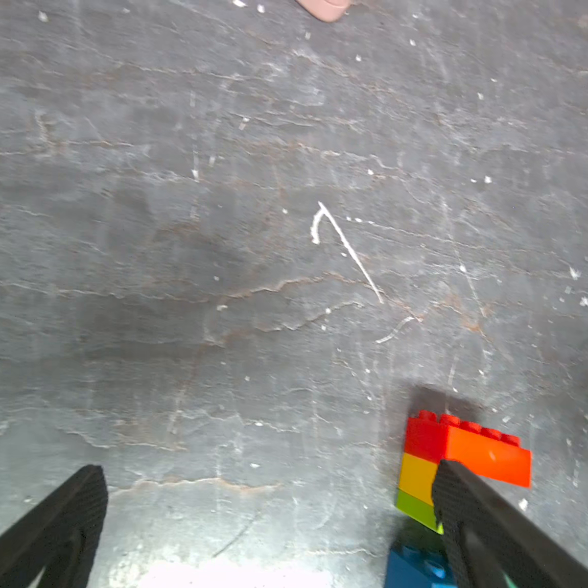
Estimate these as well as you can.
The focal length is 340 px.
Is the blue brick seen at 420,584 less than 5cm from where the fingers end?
no
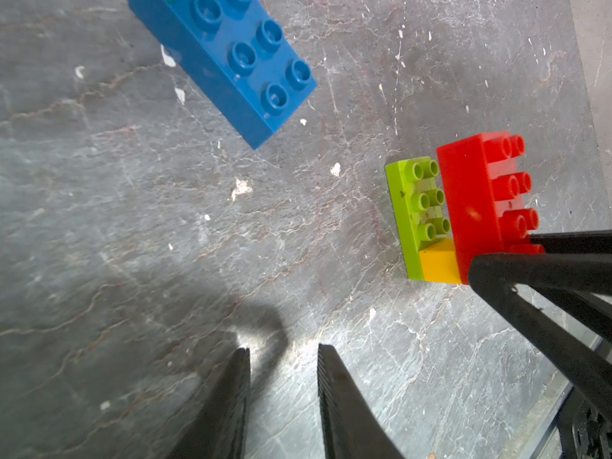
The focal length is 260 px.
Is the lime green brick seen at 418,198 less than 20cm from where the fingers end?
yes
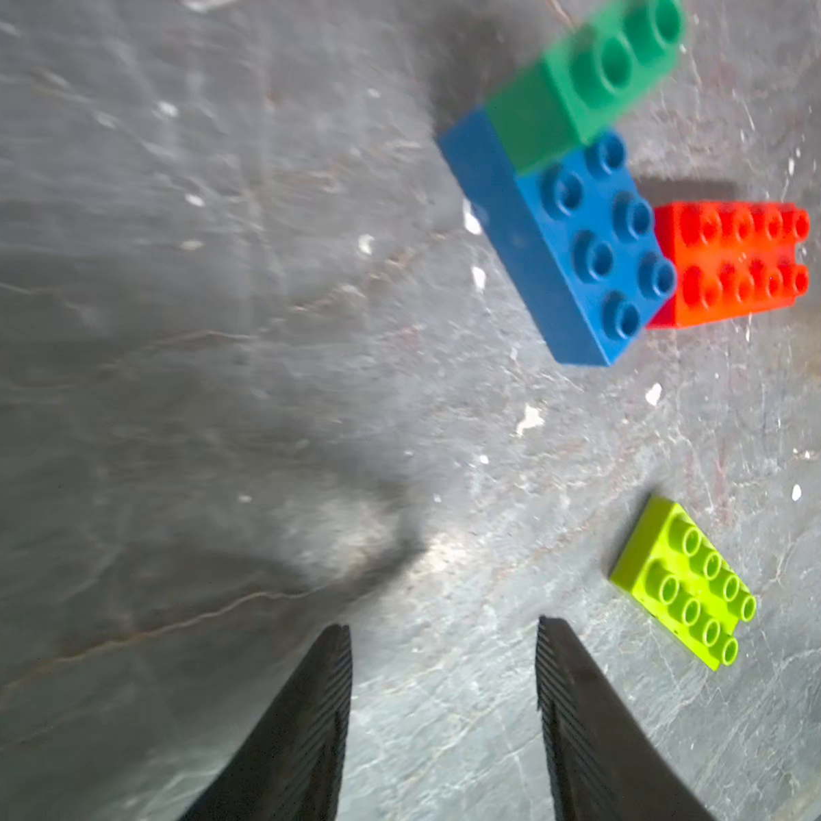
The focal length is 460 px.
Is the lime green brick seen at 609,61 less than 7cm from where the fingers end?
no
